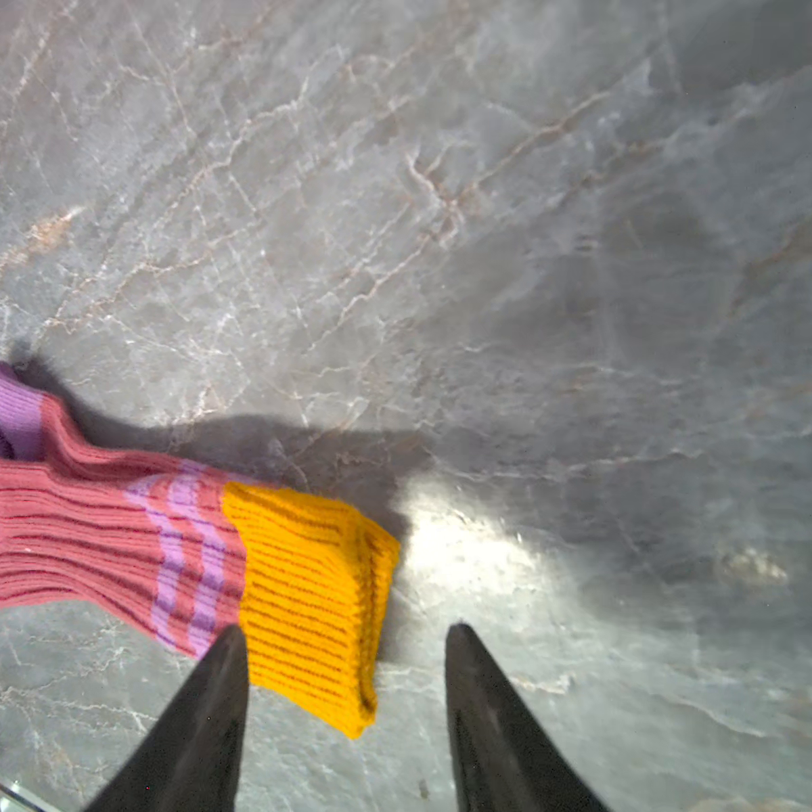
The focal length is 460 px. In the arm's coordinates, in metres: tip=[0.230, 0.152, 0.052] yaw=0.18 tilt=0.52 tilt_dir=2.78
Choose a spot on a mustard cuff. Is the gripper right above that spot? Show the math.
Mustard cuff: pixel (308, 584)
Spot straight below the gripper: (403, 561)
Offset right in the image ≈ -0.023 m
Offset up in the image ≈ -0.005 m
Image right, in the arm's axes = (cos(yaw), sin(yaw)) = (cos(0.18), sin(0.18)) = (0.984, 0.179)
Image up, in the arm's axes = (-sin(yaw), cos(yaw)) = (-0.179, 0.984)
Move = offset right × image right + offset up × image up = -0.023 × (0.984, 0.179) + (-0.005) × (-0.179, 0.984) = (-0.022, -0.009) m
Goal = tip + move = (0.230, 0.152) + (-0.022, -0.009) = (0.208, 0.143) m
Distance to move = √((-0.022)² + (-0.009)²) = 0.024 m
Lined up (within 0.02 m)? 0.024 ≥ 0.02, so no
